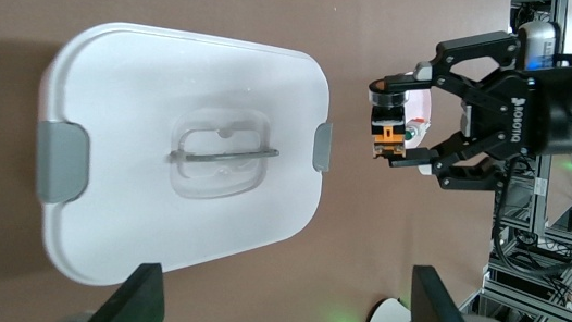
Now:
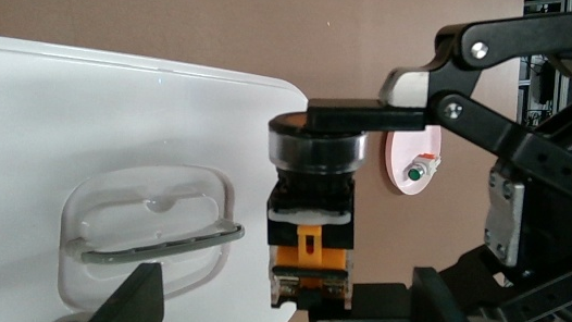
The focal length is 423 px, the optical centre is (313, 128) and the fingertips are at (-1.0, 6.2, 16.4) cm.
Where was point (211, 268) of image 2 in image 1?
[255, 180]
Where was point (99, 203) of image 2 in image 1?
[190, 130]
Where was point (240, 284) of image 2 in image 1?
[271, 194]
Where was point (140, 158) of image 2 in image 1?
[215, 101]
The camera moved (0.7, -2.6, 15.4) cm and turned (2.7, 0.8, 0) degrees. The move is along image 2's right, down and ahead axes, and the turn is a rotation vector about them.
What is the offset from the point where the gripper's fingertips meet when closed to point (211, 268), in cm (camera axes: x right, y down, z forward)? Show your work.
Same point in image 1: (255, 180)
Lens distortion: small
Without the rotation = (255, 180) rotated by (-2.7, -0.8, 0) degrees = (249, 200)
Disparity in y = 200 - 268 = -68 px
Pixels from centre = 200 - 128 = 72 px
Depth = (focal length · move down - pixels from centre · move ahead) / disparity = (423 · (-2.6) - 72 · 15.4) / (-68) = (-1099.8 - 1108.8) / (-68) = -2208.6 / (-68) = 32.5 cm
Right of the camera = (x - centre x) · depth / focal length = (211 - 313) · 32.5 / 423 = -7.8 cm
Down from the camera = (y - centre y) · depth / focal length = (268 - 128) · 32.5 / 423 = 10.8 cm
Offset = (right, down, depth) - fingertips = (-7.8, 10.8, 32.5) - (-1.0, 6.2, 16.4) = (-6.8, 4.6, 16.1) cm
Is that point where the fingertips would close? no
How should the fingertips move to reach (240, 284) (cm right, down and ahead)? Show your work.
Same point in image 1: (271, 194)
Lens distortion: small
Without the rotation = (271, 194) rotated by (-2.7, -0.8, 0) degrees = (265, 215)
Disparity in y = 215 - 284 = -69 px
Pixels from centre = 215 - 128 = 87 px
Depth = (focal length · move down - pixels from centre · move ahead) / disparity = (423 · (-2.6) - 87 · 15.4) / (-69) = (-1099.8 - 1339.8) / (-69) = -2439.6 / (-69) = 35.4 cm
Right of the camera = (x - centre x) · depth / focal length = (240 - 313) · 35.4 / 423 = -6.1 cm
Down from the camera = (y - centre y) · depth / focal length = (284 - 128) · 35.4 / 423 = 13.1 cm
Offset = (right, down, depth) - fingertips = (-6.1, 13.1, 35.4) - (-1.0, 6.2, 16.4) = (-5.1, 6.9, 19.0) cm
Is that point where the fingertips would close? no
